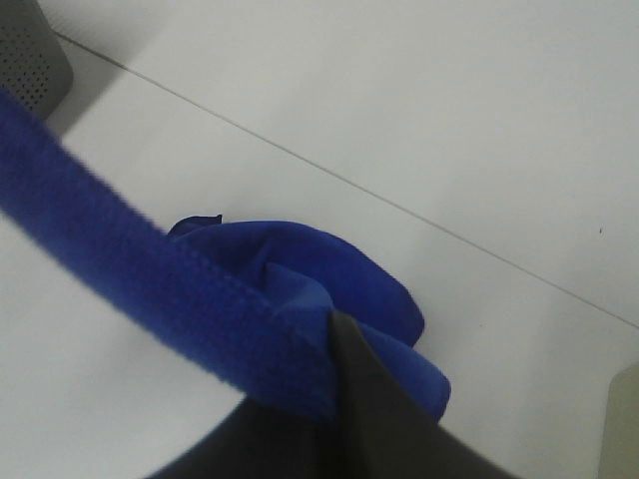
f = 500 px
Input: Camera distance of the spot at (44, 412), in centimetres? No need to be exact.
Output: Approx. 50 cm.
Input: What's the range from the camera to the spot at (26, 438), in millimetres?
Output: Approx. 486 mm.
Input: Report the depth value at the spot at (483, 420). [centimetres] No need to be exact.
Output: Approx. 51 cm.
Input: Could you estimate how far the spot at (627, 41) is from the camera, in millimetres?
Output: Approx. 712 mm.
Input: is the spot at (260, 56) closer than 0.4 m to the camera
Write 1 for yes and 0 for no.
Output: 0
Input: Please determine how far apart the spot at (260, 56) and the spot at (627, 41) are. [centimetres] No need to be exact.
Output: Approx. 52 cm.
